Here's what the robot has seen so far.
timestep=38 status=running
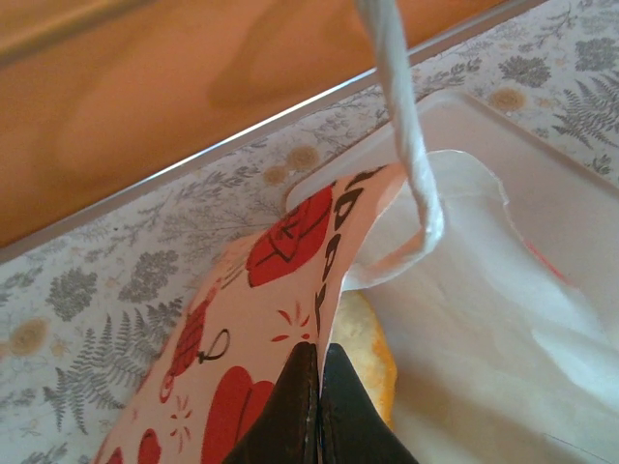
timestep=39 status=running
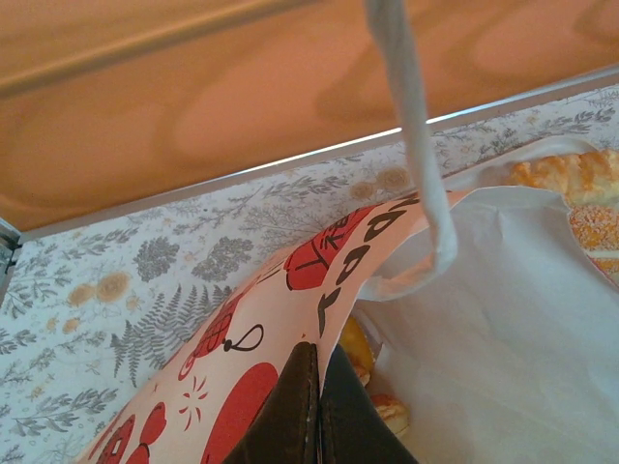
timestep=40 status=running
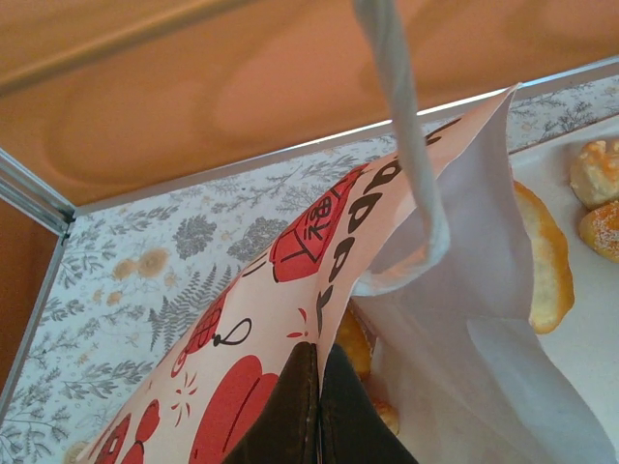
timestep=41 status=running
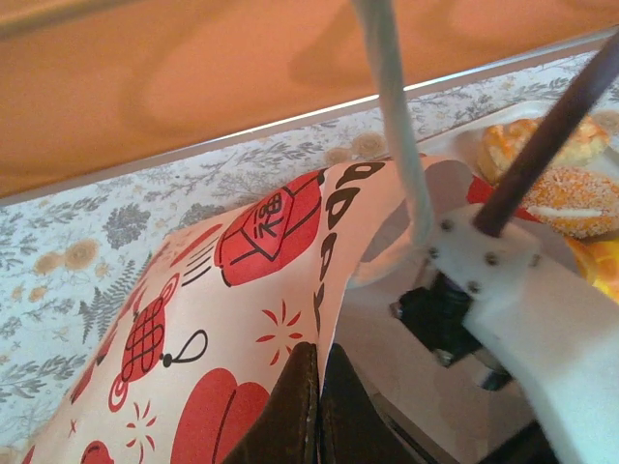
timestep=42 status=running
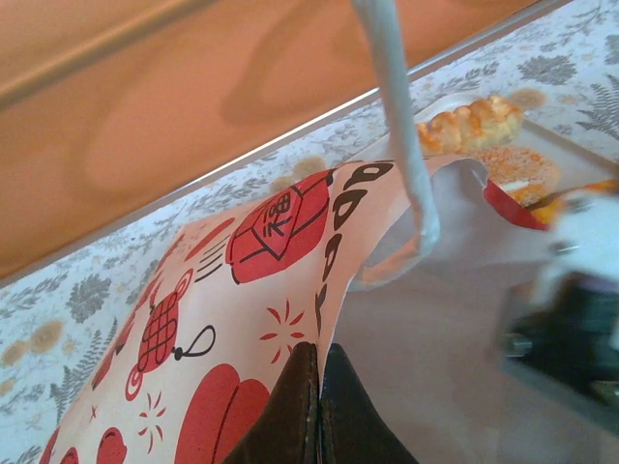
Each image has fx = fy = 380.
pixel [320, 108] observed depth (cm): 53.4
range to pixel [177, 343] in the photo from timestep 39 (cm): 38.3
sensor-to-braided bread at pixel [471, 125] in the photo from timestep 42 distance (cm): 36.7
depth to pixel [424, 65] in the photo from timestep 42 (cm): 52.6
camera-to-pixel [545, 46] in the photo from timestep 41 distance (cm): 49.9
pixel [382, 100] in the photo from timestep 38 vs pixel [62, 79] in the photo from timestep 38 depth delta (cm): 11.5
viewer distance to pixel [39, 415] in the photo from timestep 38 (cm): 35.3
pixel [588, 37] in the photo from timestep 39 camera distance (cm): 47.1
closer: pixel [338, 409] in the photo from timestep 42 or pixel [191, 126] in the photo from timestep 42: pixel [338, 409] in the photo from timestep 42
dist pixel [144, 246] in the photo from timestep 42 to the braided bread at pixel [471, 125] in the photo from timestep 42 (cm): 39.3
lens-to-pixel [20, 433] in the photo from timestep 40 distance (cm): 37.7
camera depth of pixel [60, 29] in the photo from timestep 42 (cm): 36.5
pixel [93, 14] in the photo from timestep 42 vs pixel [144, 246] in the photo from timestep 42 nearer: pixel [93, 14] in the photo from timestep 42
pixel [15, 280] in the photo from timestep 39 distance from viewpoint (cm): 47.6
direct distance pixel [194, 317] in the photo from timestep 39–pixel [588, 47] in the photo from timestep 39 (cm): 58.9
